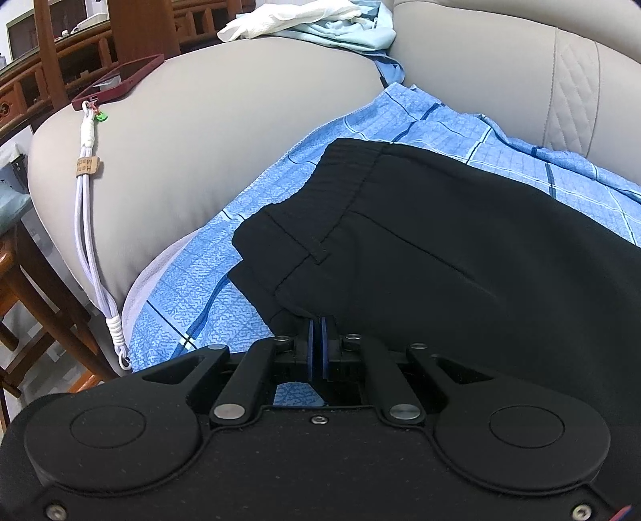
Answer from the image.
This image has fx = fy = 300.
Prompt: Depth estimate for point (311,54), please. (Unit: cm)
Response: 41.1

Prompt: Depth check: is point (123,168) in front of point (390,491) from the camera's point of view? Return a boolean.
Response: false

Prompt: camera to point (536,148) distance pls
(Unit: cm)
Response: 35.0

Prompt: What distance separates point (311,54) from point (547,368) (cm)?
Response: 50.8

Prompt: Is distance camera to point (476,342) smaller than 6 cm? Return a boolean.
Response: false

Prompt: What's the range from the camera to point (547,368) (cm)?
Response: 12.4

